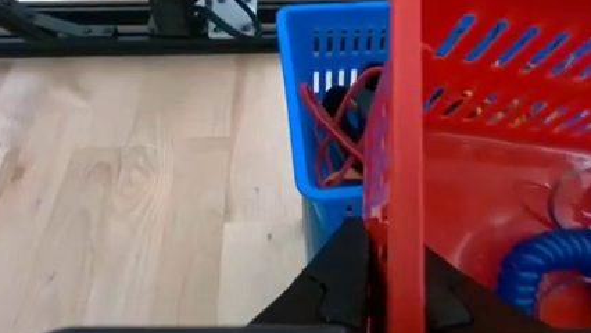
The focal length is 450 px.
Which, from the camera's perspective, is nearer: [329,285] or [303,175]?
[329,285]

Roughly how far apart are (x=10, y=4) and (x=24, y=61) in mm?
60

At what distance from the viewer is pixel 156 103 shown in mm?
453

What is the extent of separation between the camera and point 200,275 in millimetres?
345

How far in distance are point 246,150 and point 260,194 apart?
5.1 centimetres

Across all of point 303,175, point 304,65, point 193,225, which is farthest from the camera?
point 193,225

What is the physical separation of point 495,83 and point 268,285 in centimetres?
26.5

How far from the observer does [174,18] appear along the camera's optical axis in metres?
0.47

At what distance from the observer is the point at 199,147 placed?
41.8 centimetres

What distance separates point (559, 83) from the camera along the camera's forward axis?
10.6cm

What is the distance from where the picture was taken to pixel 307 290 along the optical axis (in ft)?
0.22

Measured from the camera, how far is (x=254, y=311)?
32.7 cm

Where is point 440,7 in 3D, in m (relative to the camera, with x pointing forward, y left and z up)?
(0.083, -0.028, 0.030)

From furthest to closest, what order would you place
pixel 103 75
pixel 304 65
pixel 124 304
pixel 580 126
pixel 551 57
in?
pixel 103 75, pixel 124 304, pixel 304 65, pixel 580 126, pixel 551 57

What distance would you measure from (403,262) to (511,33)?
5.6 centimetres

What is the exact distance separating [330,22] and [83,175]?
0.28 m

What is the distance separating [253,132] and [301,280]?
0.36m

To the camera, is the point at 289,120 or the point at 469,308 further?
the point at 289,120

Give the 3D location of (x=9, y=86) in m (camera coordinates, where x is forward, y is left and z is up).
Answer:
(0.469, 0.290, 0.081)

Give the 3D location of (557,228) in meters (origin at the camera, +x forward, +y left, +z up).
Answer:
(0.126, -0.076, -0.018)

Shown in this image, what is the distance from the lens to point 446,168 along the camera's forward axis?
5.03 inches

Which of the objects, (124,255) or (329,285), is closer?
(329,285)

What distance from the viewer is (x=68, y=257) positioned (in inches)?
13.98
